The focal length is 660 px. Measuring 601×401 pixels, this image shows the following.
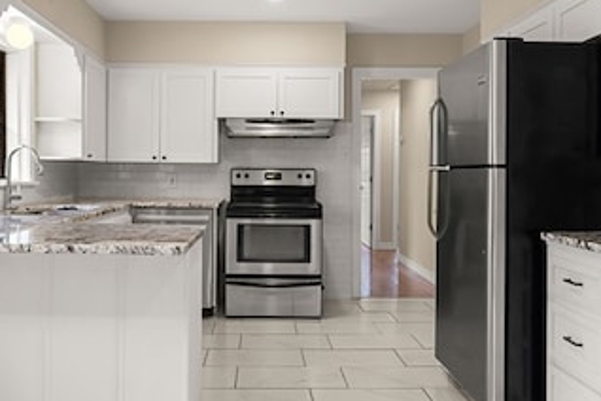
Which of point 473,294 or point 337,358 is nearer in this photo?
point 473,294

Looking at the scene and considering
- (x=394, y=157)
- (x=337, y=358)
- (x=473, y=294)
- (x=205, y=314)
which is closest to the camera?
(x=473, y=294)

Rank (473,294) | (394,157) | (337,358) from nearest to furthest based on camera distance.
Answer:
(473,294)
(337,358)
(394,157)

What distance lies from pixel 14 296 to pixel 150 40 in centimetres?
354

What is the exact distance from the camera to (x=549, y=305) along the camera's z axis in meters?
2.97

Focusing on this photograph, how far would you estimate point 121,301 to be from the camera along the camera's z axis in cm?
250

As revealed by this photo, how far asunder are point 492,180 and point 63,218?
217 centimetres

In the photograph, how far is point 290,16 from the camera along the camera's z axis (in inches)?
211

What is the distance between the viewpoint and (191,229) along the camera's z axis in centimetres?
283

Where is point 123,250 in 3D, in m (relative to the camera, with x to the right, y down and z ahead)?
(-0.60, 0.17, 2.22)

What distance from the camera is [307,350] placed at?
4.34m

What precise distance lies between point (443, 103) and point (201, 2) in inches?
89.0

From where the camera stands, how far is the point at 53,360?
98.3 inches

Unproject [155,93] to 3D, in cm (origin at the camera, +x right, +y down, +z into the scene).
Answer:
(-125, -92, 556)

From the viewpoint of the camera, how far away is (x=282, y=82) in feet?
18.3

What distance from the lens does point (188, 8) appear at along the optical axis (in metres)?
5.12

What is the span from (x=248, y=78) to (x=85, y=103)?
1.39 m

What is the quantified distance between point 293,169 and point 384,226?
461 cm

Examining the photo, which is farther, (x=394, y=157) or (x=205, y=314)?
(x=394, y=157)

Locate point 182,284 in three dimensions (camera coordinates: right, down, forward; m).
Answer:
(-0.45, 0.32, 2.50)

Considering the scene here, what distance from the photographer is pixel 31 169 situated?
460 cm

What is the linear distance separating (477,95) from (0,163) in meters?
3.17

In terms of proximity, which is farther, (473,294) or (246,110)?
(246,110)
